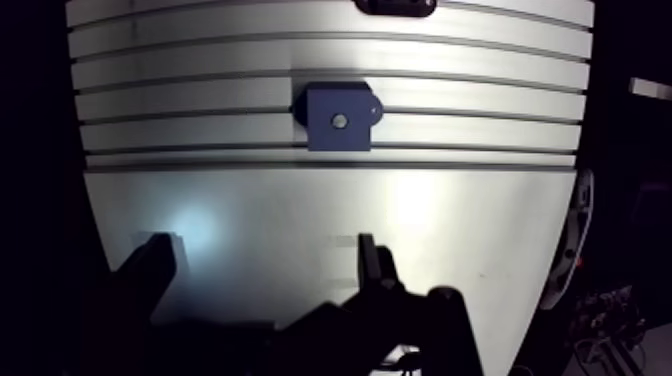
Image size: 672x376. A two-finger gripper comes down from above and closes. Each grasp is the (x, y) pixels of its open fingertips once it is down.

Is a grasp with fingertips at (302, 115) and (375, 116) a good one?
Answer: Yes

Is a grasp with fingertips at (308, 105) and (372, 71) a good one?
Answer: No

